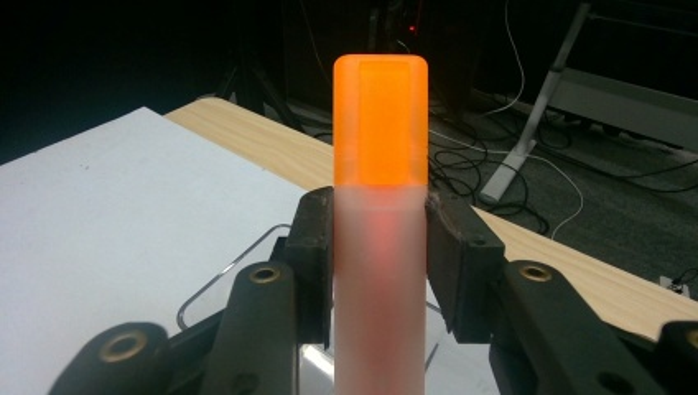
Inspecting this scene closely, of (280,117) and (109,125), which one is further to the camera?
(280,117)

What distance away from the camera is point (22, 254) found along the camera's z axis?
0.869 ft

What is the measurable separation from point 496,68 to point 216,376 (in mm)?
1704

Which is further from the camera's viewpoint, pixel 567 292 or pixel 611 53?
pixel 611 53

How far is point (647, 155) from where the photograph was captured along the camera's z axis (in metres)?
1.445

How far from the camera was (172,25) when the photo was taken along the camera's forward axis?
3.284ft

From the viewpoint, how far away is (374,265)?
8.5 centimetres

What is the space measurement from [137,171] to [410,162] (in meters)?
0.334

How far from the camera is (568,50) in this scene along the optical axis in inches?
43.38

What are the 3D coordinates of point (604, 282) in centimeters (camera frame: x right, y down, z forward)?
(21.4, 7.0, 29.5)

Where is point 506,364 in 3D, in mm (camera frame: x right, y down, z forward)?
(30, 31, 66)

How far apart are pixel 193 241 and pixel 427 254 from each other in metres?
0.240

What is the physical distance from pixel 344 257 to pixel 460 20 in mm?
1355

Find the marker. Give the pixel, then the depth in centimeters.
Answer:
[379,155], 8.3 centimeters

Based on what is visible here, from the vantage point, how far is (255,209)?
1.024ft

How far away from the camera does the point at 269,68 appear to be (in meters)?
1.420

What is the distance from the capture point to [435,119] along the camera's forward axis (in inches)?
62.61

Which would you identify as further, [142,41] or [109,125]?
[142,41]
